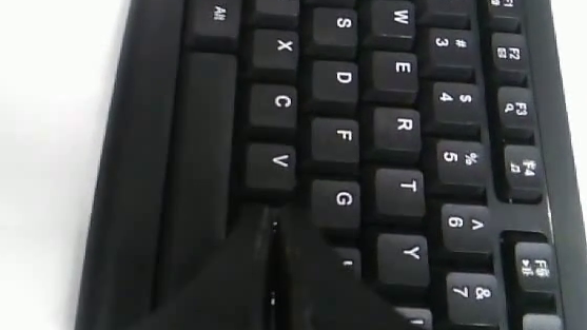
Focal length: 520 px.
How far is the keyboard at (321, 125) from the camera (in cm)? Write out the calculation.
Real size ~ 14.4 cm
Opposite edges: (112, 106), (570, 149)
Size in the image = sqrt((570 - 112)**2 + (149 - 106)**2) = 460 px
Distance = focal length * real size / size in the image = 520 * 14.4 / 460 = 16.3 cm
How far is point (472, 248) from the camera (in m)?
0.148
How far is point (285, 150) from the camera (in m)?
0.153
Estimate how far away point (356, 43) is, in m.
0.169
